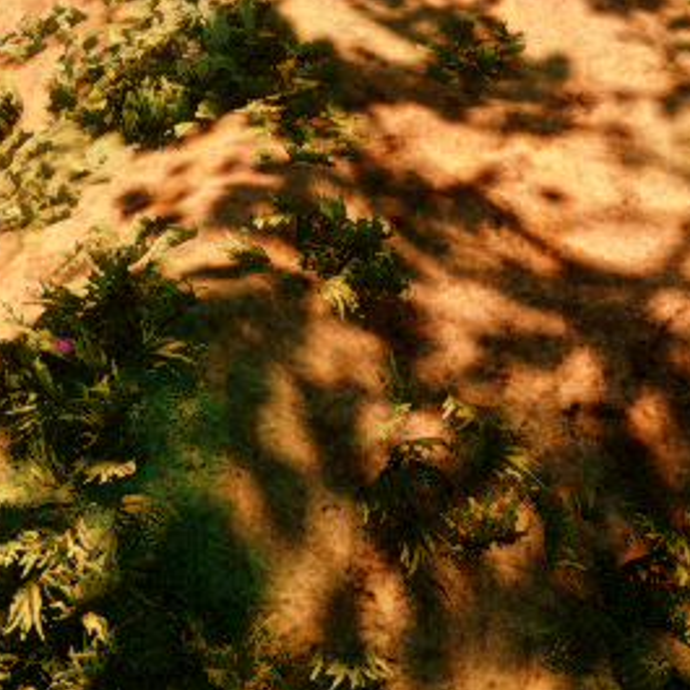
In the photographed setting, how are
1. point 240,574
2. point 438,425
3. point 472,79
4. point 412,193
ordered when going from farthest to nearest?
point 472,79 > point 412,193 > point 438,425 > point 240,574

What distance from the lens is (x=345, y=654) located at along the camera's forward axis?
3.53m

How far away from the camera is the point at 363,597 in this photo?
12.1 ft

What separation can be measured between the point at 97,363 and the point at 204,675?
4.05ft

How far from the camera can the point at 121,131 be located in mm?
5630

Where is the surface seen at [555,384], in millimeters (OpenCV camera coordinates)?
(930, 138, 4291)

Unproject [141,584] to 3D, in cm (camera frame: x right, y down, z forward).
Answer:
(-80, 90, 332)

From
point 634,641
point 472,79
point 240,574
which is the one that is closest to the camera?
point 240,574

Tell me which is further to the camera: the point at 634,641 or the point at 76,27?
the point at 76,27

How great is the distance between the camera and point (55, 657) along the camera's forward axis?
120 inches

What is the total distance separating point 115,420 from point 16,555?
64cm

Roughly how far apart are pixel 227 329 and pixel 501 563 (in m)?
1.48

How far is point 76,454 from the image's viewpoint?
343 centimetres

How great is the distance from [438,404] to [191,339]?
1169 mm

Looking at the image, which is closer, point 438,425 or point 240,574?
point 240,574

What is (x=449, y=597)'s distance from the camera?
377 centimetres

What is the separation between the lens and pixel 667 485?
4139 millimetres

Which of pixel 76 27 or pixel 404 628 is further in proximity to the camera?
pixel 76 27

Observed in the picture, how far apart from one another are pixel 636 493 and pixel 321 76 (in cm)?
318

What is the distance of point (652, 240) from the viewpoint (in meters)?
4.99

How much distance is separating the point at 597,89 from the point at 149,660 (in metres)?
4.61

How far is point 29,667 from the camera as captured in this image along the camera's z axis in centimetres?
314

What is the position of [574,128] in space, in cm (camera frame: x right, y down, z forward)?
(143, -143, 563)
